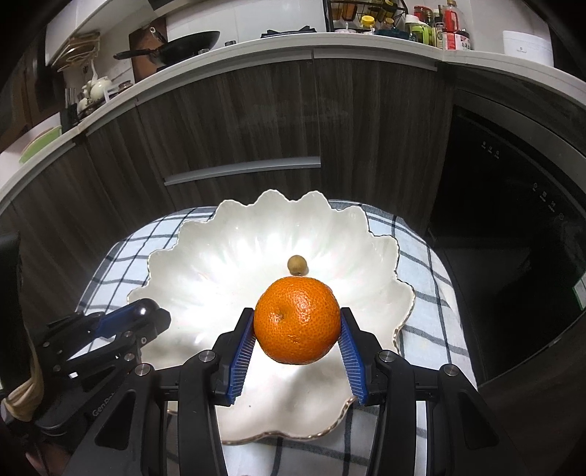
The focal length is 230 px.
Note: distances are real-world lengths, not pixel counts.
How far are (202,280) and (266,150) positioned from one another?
50.7cm

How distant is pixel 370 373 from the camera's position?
6.8cm

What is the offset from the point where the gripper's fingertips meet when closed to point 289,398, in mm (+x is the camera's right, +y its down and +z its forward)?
(-7, 89, 37)

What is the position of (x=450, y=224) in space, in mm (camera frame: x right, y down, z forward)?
(480, -90, 585)

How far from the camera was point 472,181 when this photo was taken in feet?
1.41

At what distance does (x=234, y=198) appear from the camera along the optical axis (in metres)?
0.77

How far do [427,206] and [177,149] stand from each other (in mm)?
900

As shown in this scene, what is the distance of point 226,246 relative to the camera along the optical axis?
0.29 m

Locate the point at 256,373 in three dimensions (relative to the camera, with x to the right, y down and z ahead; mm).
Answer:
(-38, 116, 193)

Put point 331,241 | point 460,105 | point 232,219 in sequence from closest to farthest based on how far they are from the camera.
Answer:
point 331,241 → point 232,219 → point 460,105

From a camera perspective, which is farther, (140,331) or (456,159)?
(456,159)

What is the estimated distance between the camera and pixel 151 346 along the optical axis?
177mm

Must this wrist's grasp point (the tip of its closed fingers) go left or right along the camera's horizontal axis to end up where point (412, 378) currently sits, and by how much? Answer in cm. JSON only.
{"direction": "right", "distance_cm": 3.8}

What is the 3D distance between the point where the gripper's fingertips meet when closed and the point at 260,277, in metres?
0.16

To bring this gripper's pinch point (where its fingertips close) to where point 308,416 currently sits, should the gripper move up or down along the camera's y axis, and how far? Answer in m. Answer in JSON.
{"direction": "down", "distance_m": 0.080}

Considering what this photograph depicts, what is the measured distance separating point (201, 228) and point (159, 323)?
6.31 inches

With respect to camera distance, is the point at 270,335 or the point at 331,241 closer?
the point at 270,335

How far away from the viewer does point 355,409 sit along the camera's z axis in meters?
0.16

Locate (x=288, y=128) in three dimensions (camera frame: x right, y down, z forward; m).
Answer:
(-0.025, -0.360, 0.585)

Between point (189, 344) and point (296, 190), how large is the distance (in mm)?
618

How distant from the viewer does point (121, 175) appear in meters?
0.69

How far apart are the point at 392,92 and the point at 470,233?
441 mm

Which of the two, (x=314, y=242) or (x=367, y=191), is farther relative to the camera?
(x=367, y=191)

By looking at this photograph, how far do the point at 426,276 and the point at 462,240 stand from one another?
43.4 centimetres

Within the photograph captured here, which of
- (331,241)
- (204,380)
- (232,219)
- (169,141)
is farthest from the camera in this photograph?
(169,141)

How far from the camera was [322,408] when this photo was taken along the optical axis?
0.13 meters

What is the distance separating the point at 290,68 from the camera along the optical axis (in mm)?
450
